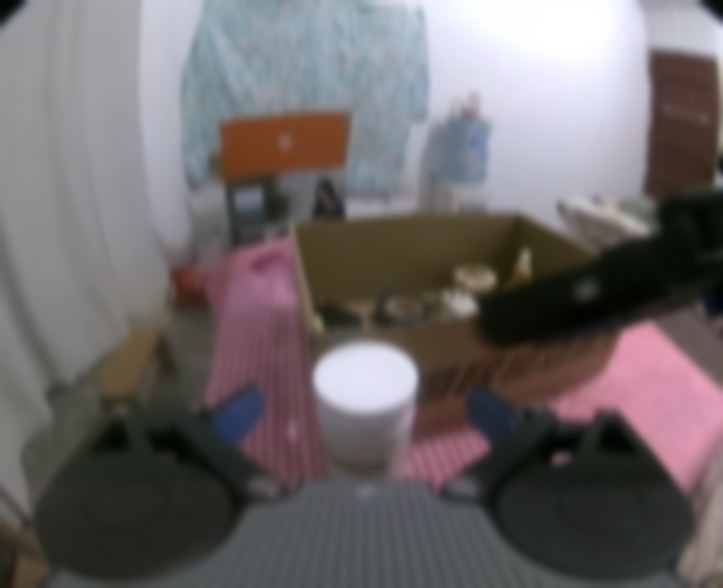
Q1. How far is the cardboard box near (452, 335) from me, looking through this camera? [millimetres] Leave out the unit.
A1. 203

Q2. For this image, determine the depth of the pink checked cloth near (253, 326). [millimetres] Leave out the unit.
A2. 383

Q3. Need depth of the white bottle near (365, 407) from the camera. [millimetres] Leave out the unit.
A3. 135

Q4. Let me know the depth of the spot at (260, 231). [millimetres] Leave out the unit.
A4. 1158

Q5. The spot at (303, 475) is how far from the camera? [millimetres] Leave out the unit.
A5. 219

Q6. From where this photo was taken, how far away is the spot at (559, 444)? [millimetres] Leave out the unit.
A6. 77

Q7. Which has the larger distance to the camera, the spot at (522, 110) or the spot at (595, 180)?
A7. spot at (595, 180)

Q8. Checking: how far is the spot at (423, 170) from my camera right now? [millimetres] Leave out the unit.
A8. 1829

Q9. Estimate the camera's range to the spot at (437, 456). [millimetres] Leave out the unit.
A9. 229

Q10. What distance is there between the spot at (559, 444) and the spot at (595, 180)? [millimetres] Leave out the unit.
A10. 2736

